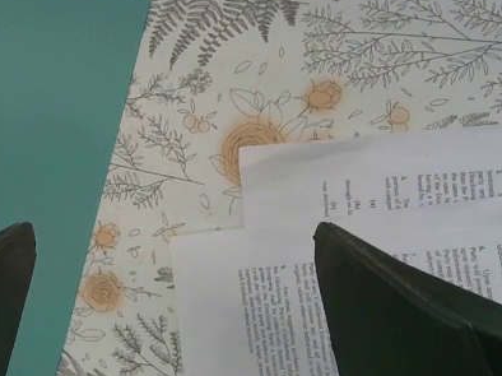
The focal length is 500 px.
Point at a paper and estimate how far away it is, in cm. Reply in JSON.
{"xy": [300, 184], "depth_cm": 30.4}
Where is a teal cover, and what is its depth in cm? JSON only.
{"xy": [3, 72], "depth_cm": 39.5}
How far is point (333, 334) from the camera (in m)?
0.130
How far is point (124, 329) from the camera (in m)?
0.339
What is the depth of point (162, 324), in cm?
33.0
